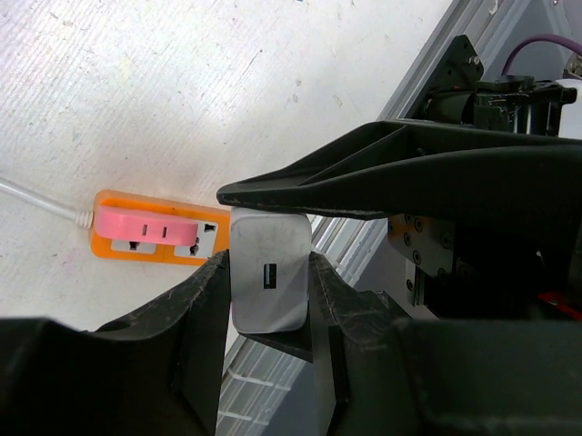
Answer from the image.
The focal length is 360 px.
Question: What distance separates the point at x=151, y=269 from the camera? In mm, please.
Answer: Its depth is about 329 millimeters.

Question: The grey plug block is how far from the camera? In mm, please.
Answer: Around 138 millimeters.

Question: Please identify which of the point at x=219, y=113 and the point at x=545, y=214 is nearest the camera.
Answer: The closer one is the point at x=545, y=214.

